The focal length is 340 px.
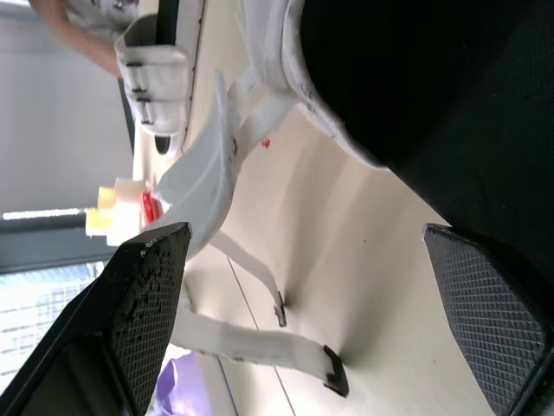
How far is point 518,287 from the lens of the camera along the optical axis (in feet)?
0.203

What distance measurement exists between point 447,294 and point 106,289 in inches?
3.16

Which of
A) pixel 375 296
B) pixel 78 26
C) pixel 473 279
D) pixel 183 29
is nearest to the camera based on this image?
pixel 473 279

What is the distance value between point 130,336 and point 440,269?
77 mm

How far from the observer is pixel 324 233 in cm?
19.8

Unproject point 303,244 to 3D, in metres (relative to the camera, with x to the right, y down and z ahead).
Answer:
(0.016, 0.023, 0.219)

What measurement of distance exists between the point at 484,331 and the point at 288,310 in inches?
6.92

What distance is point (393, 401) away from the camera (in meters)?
0.158

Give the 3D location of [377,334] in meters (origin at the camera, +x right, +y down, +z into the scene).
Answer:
(0.048, 0.061, 0.164)

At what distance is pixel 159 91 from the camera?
379 mm

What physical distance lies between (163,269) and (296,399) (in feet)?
0.667

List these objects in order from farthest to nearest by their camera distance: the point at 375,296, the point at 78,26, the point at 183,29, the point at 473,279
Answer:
the point at 78,26, the point at 183,29, the point at 375,296, the point at 473,279

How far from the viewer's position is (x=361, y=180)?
0.165m

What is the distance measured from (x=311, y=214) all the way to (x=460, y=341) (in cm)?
13.2

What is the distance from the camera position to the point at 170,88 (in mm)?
381

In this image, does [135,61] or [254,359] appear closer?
[254,359]

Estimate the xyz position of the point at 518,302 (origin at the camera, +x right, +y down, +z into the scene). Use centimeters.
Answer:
(4.3, 1.7, 6.1)

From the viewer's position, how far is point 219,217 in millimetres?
129

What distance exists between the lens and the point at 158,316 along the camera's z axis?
74 millimetres

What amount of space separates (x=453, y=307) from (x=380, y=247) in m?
0.074

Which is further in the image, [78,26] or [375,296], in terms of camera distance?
[78,26]

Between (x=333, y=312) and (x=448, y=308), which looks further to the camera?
(x=333, y=312)

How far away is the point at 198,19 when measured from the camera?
13.58 inches
